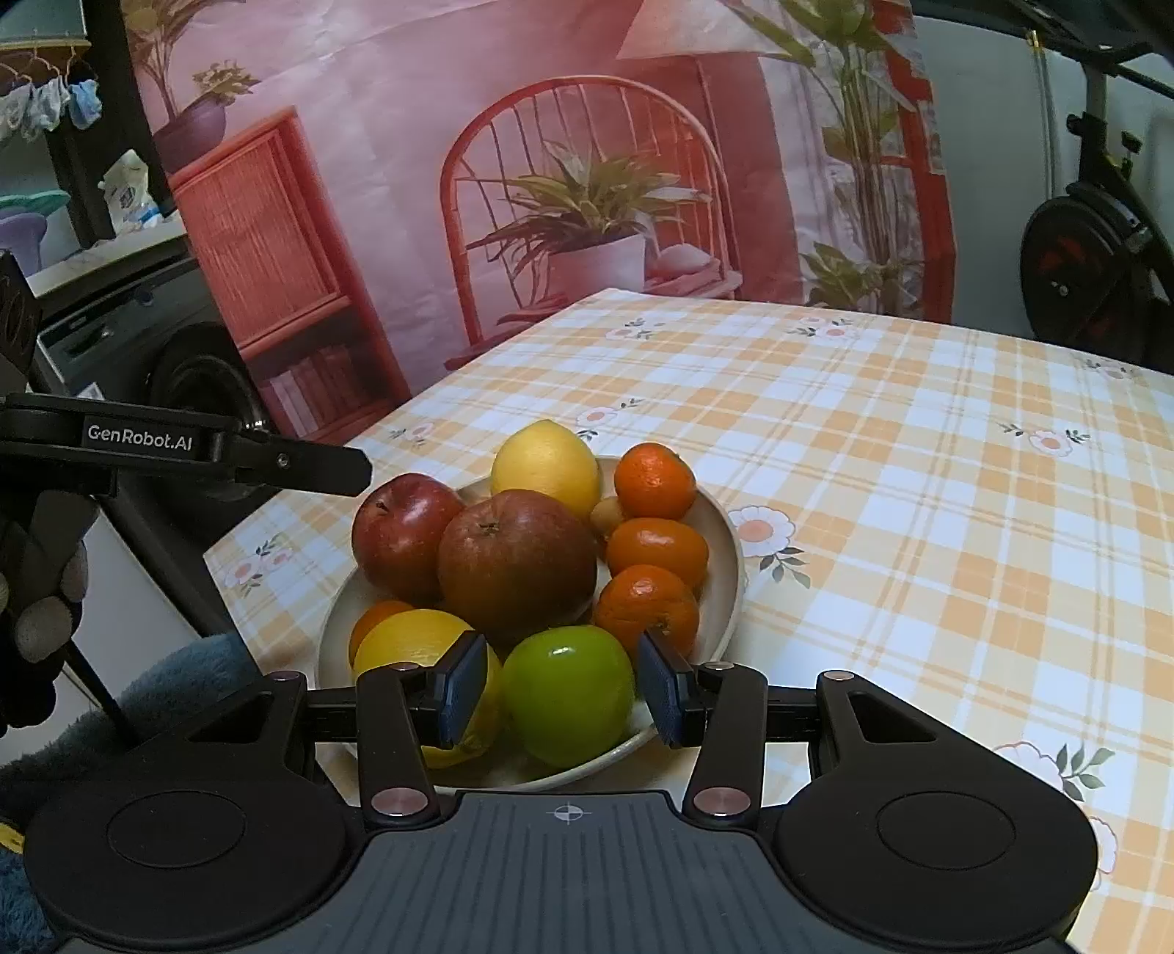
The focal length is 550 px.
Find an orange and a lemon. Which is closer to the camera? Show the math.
Orange: pixel (654, 481), depth ≈ 23.4 cm
Lemon: pixel (544, 459), depth ≈ 25.8 cm
Compare the depths: 23.4 < 25.8
Closer: orange
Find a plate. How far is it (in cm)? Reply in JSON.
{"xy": [507, 770], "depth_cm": 18.5}
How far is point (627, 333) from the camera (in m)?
0.53
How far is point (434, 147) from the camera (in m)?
0.58
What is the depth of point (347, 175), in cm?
56.9
